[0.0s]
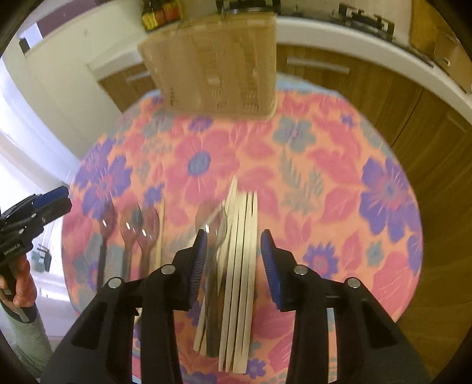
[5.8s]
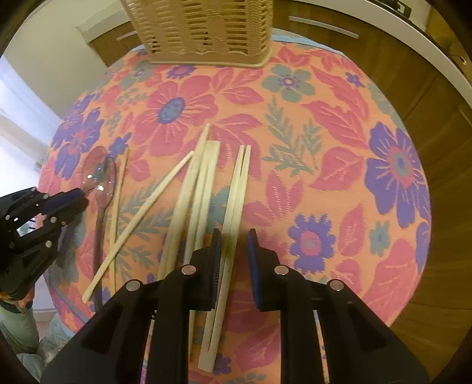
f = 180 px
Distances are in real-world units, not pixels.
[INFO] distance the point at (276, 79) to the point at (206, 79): 83 millimeters
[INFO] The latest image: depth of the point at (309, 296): 61 millimeters
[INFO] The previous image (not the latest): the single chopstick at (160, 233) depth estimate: 198 millimeters
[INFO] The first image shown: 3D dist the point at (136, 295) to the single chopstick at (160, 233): 140 millimeters
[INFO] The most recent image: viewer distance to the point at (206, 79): 186 millimeters
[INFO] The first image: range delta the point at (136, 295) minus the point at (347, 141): -149 millimeters
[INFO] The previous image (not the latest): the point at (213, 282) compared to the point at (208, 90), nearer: the point at (213, 282)
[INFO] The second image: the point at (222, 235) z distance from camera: 133 millimeters
